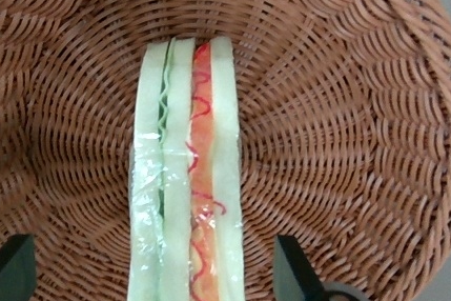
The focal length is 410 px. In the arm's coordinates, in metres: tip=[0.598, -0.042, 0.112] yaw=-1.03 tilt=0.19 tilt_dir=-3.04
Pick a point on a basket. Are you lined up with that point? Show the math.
Basket: at (344, 106)
Spot straight below the gripper: (162, 218)
Error right in the picture ≈ 0.097 m
Error up in the picture ≈ 0.026 m
Picture right, in the arm's axes = (cos(yaw), sin(yaw)) = (cos(-1.03), sin(-1.03)) = (0.515, -0.857)
Picture up, in the arm's axes = (-sin(yaw), cos(yaw)) = (0.857, 0.515)
Move = error right × picture right + error up × picture up = 0.097 × (0.515, -0.857) + 0.026 × (0.857, 0.515) = (0.072, -0.070) m
Target = tip + move = (0.598, -0.042) + (0.072, -0.070) = (0.670, -0.112) m
Length of the move = √(0.072² + (-0.070)²) = 0.100 m
Lined up (within 0.02 m)? 0.100 ≥ 0.02, so no
